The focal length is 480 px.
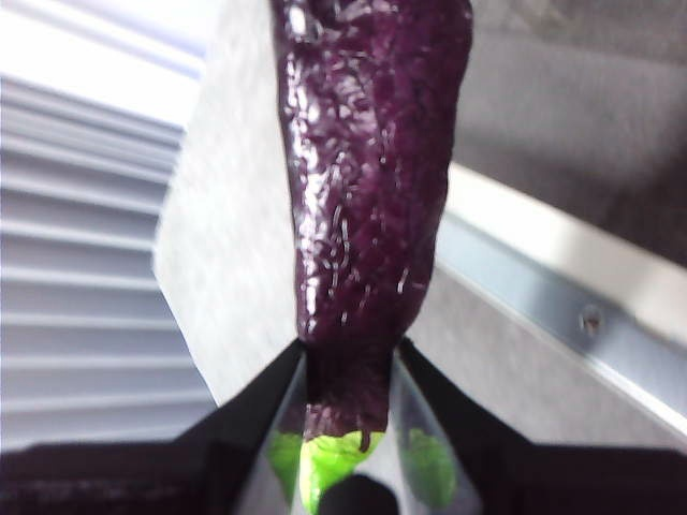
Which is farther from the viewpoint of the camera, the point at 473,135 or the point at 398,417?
the point at 473,135

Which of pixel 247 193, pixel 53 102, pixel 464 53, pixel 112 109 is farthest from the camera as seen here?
pixel 112 109

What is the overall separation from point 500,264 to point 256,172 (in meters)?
0.317

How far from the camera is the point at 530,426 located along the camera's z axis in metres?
0.226

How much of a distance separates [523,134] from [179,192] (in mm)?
478

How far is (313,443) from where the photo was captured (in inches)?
5.09

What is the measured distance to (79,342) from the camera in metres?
1.167

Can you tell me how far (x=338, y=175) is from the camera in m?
0.100

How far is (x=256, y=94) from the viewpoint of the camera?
478mm

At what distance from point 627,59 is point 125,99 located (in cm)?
117.6

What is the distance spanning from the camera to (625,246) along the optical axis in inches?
6.54

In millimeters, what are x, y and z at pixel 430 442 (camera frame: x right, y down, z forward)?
(15, 35, 90)

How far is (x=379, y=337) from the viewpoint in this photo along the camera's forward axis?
11.6cm

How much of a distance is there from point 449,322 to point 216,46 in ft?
1.503

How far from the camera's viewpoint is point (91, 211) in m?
1.272

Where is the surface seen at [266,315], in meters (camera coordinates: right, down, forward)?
(-0.074, 0.052, 0.420)

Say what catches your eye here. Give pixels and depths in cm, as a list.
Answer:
- eggplant [369, 194]: 10.1 cm

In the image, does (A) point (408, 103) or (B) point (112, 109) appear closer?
(A) point (408, 103)
